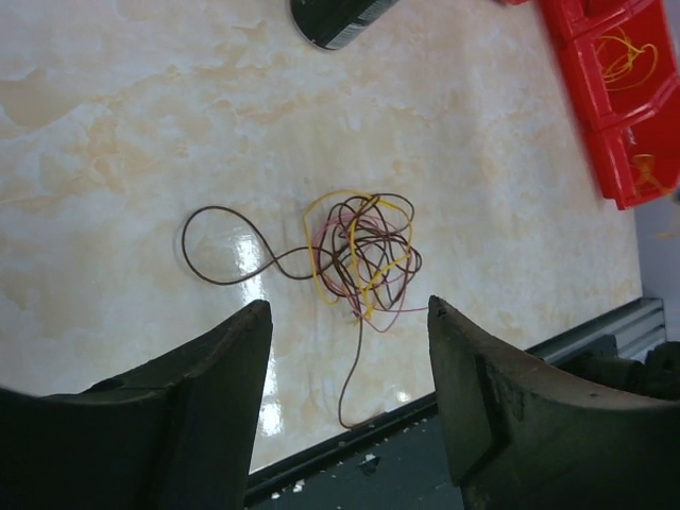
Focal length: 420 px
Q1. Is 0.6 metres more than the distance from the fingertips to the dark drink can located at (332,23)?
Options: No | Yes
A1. Yes

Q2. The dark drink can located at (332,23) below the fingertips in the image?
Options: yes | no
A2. no

